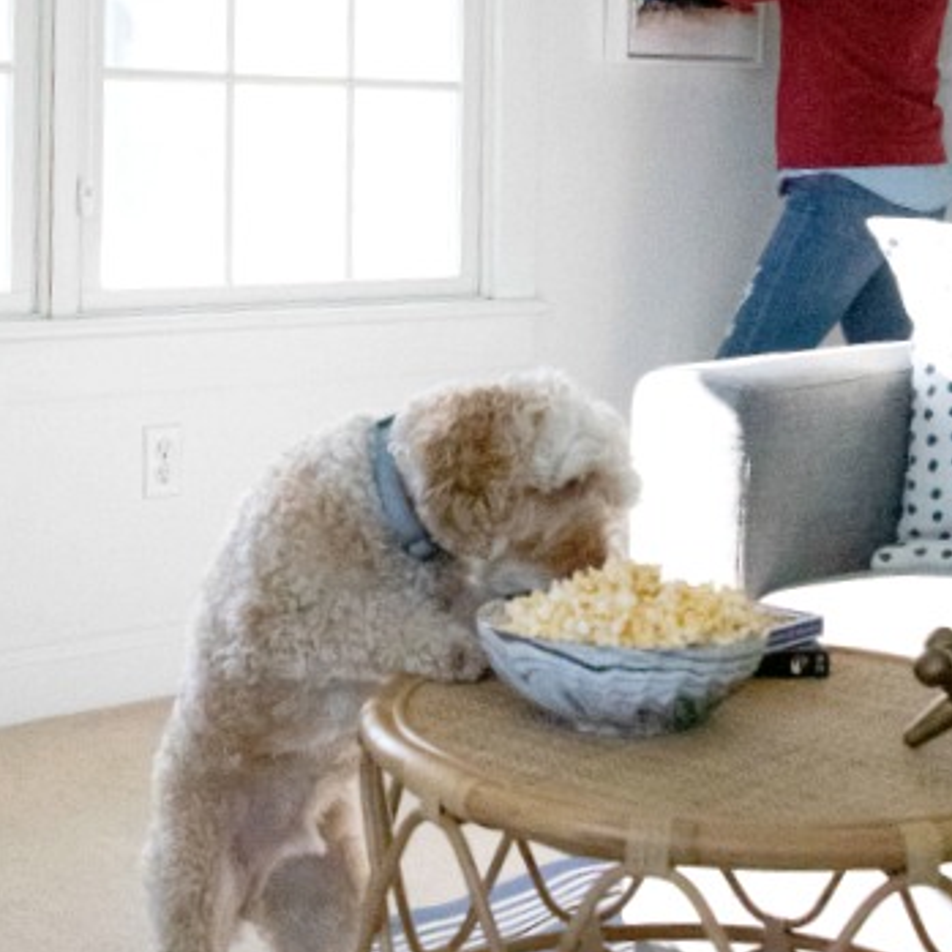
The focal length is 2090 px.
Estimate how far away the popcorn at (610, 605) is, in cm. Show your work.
Opposite edges: (495, 605), (766, 626)
Physical span ≈ 20.0 cm
Apparent span = √((766 − 495)² + (626 − 605)²) = 272 px
Distance = focal length × physical span / apparent span = 2090 × 20.0 / 272 = 153.7 cm
